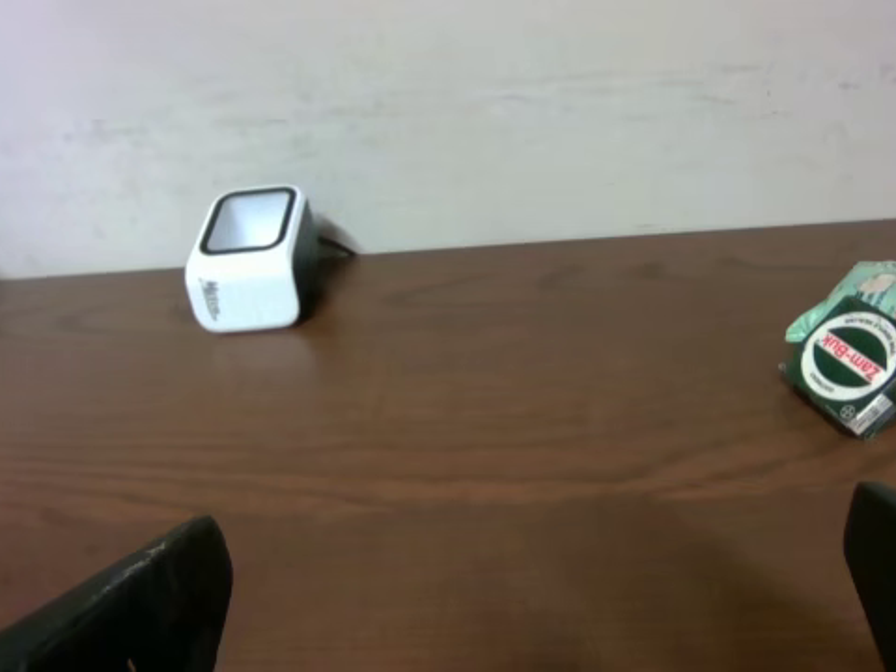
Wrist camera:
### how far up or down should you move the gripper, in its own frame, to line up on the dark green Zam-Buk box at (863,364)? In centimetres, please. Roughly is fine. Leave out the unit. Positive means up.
-8

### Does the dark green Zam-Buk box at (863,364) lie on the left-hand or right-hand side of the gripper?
right

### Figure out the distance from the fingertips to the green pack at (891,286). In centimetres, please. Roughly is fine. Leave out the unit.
40

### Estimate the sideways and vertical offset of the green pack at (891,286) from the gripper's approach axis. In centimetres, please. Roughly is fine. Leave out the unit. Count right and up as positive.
[24, -7]

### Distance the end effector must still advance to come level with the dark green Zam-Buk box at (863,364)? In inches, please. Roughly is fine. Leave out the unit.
9

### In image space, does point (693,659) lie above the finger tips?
no

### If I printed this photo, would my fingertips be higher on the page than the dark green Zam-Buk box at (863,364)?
no

